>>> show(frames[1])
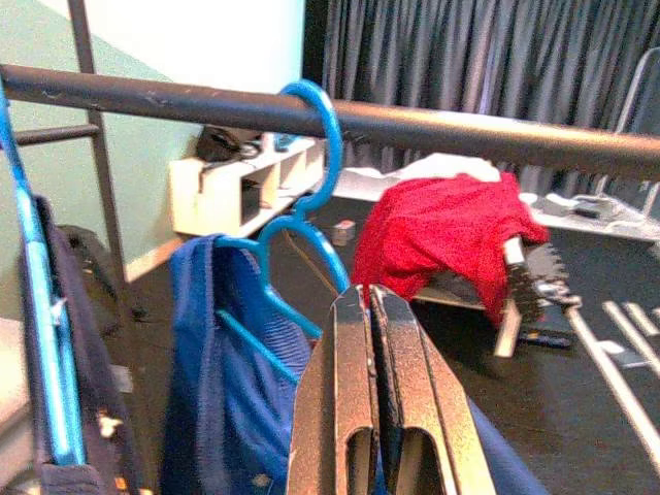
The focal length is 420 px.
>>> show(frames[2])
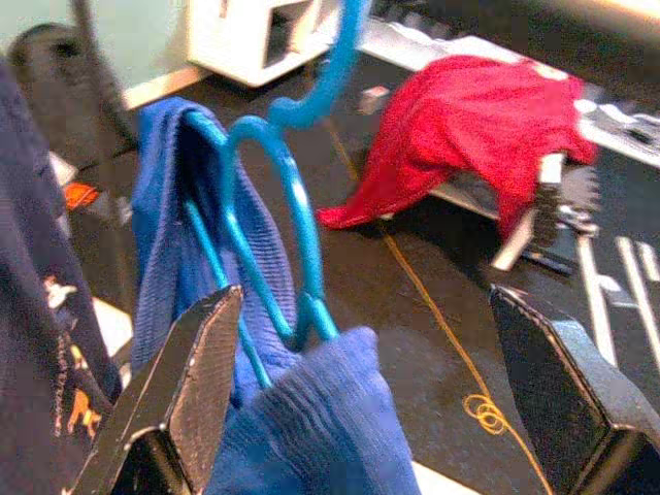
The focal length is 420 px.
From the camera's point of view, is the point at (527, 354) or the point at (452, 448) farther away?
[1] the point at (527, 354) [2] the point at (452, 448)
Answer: [2] the point at (452, 448)
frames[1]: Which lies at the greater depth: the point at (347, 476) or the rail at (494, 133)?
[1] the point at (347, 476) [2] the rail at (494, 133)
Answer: [2] the rail at (494, 133)
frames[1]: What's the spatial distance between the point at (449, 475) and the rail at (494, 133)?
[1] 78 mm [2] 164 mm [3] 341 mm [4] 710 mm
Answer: [2] 164 mm
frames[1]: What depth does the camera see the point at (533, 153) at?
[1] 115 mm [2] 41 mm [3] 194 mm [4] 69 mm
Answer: [3] 194 mm
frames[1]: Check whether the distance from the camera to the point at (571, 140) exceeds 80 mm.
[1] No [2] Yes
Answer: [2] Yes
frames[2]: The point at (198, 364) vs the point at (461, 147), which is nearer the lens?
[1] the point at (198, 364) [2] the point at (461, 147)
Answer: [1] the point at (198, 364)
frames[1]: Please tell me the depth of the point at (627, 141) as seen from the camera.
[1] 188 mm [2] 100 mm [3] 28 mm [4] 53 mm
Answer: [1] 188 mm
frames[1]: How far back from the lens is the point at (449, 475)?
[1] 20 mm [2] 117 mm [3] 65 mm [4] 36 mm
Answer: [3] 65 mm
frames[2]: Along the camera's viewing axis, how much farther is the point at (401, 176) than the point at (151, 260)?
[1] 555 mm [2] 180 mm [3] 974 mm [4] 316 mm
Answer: [3] 974 mm
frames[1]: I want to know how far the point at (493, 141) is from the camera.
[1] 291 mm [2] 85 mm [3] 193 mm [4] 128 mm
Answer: [3] 193 mm
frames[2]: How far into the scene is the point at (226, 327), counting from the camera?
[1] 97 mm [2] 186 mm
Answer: [1] 97 mm
